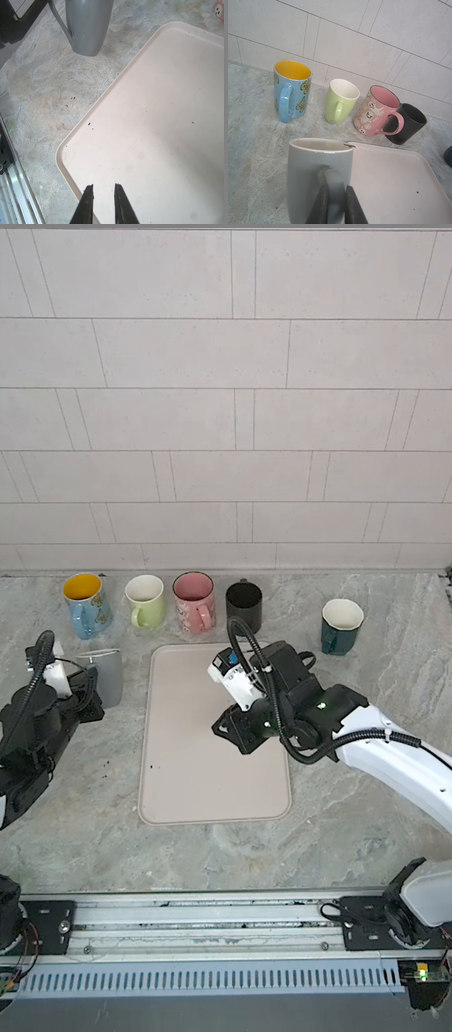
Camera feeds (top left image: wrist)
the pink tray at (x=182, y=116) L/R of the fingertips: Right
the pink tray at (x=182, y=116) offset from the fingertips along pointing direction: 137 millimetres
